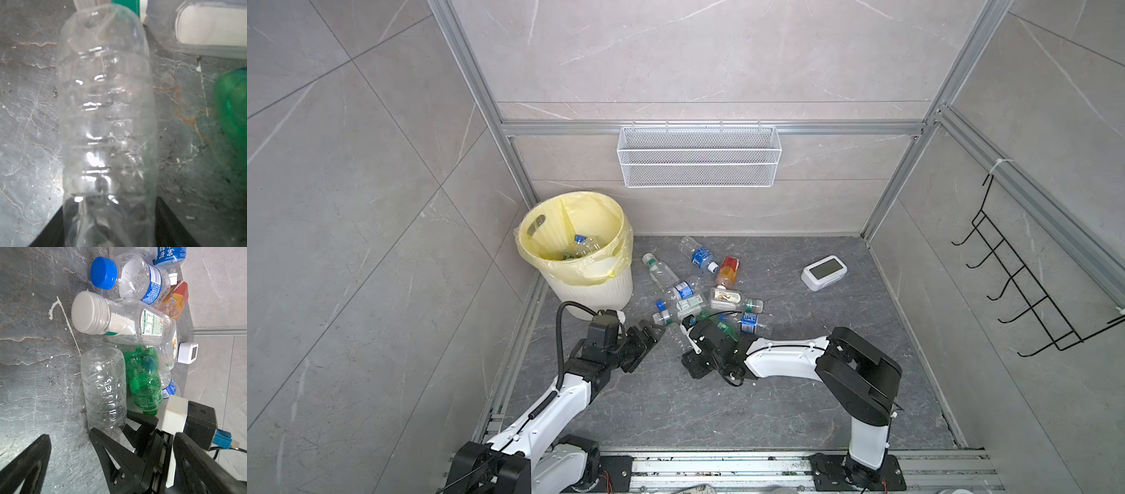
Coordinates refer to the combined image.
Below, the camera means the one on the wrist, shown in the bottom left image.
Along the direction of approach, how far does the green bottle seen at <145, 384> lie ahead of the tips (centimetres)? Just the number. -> 13.5
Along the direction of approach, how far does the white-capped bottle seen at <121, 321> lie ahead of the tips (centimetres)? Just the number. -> 10.7
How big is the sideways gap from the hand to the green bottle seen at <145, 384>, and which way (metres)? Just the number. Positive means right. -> 0.058
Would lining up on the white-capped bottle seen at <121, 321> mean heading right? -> Yes.
